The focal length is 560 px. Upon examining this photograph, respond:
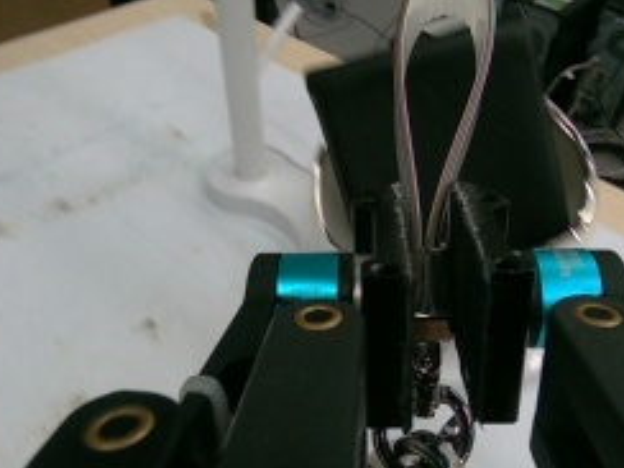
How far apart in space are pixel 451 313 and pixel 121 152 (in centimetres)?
35.9

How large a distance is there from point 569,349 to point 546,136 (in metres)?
0.18

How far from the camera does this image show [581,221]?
0.736 feet

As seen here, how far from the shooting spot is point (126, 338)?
0.30 m

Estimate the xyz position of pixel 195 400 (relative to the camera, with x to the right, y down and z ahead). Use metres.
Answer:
(-0.013, 0.020, 0.066)

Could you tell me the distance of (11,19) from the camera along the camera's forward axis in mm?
1800

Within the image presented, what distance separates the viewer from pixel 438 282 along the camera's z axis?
0.368ft

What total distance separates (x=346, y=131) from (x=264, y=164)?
0.13 metres

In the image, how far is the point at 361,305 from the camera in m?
0.09

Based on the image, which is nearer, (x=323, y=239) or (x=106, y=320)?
(x=106, y=320)

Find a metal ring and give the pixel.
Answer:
[420, 453]

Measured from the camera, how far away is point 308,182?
37.1cm

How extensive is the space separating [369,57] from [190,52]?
331 mm

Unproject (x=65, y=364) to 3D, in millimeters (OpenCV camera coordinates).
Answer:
(-122, 66, 290)

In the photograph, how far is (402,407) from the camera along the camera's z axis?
0.305 feet

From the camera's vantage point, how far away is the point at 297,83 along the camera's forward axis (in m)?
0.49

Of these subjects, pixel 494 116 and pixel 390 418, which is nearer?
pixel 390 418

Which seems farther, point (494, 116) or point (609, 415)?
point (494, 116)
